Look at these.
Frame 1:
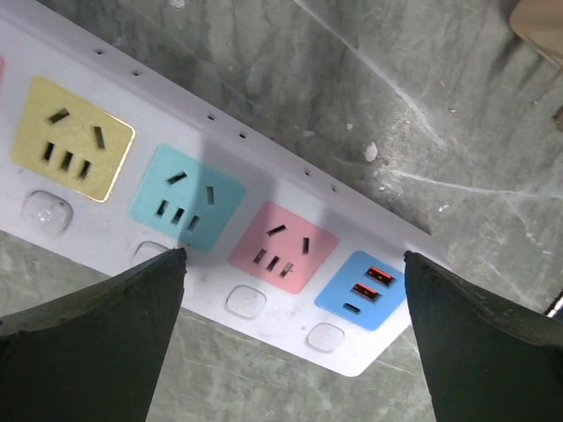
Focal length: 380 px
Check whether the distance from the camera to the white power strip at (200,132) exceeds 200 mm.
Nope.
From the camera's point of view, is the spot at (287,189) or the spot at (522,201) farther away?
The spot at (522,201).
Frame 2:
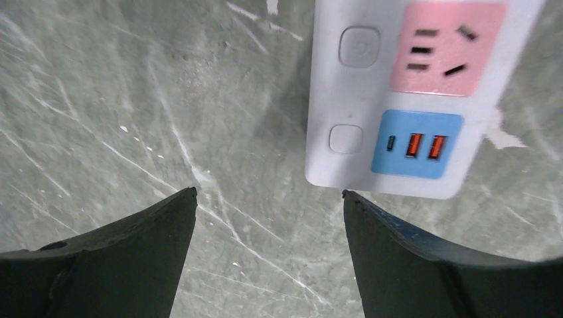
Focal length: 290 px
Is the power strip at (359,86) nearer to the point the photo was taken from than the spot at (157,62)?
Yep.
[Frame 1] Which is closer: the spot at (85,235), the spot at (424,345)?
The spot at (424,345).
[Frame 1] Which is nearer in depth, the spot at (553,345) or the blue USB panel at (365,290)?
The spot at (553,345).
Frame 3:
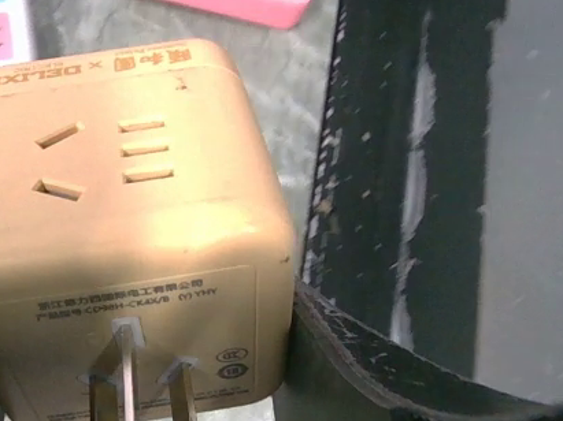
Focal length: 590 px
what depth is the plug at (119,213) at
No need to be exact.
86 mm.
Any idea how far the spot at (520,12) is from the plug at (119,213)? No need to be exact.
465 mm.
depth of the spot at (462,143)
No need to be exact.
439 mm.
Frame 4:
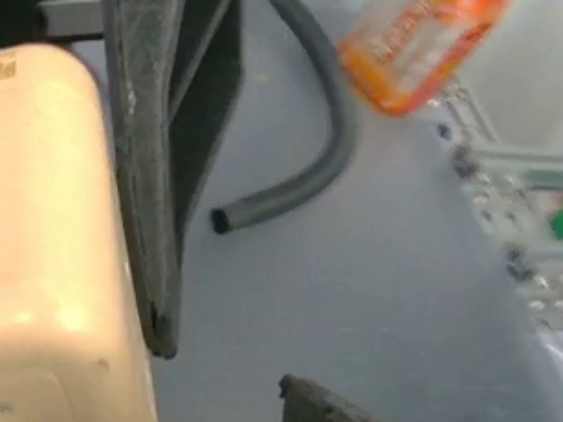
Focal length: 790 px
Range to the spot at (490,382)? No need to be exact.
683 mm.
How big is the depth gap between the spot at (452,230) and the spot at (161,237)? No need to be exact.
661 mm.
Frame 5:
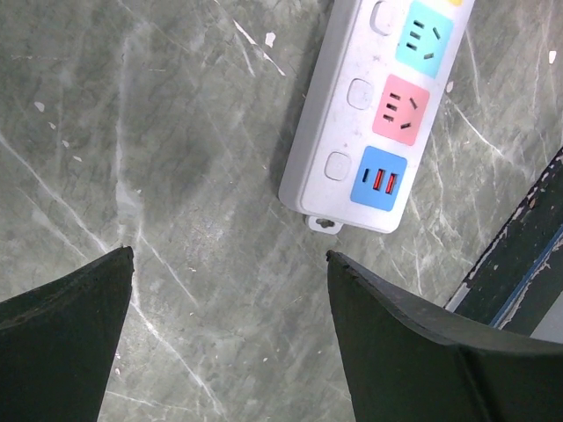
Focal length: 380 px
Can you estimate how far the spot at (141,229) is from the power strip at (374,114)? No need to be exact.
148 mm.
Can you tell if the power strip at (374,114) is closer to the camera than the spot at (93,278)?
Nope.
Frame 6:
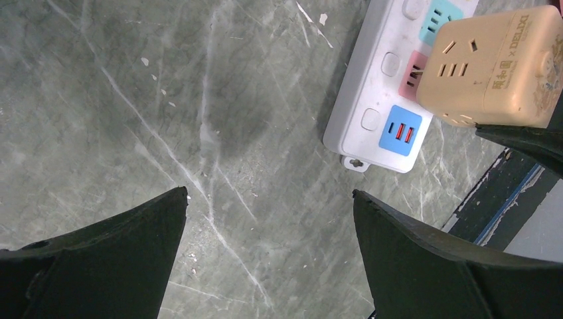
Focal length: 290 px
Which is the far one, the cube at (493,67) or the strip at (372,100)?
The strip.
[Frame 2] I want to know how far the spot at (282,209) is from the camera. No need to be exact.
208 mm.
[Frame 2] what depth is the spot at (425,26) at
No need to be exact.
105 mm.
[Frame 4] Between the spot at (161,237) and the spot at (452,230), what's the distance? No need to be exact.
682 mm.
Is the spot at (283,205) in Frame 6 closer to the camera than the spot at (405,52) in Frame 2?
Nope.
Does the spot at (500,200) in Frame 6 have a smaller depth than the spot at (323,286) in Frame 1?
Nope.
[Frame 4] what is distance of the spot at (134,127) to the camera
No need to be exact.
123 mm.
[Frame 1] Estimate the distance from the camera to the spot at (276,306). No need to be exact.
166 mm.
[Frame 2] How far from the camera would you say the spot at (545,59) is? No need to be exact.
130 mm.
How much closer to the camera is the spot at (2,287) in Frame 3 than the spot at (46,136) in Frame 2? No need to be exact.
129 mm.
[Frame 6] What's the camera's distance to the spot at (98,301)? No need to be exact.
78 mm.
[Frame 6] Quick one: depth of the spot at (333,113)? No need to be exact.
225 mm.
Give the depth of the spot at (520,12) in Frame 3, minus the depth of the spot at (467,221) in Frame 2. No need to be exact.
292 mm.
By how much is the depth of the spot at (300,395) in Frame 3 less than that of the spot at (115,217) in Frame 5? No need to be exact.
85 mm.
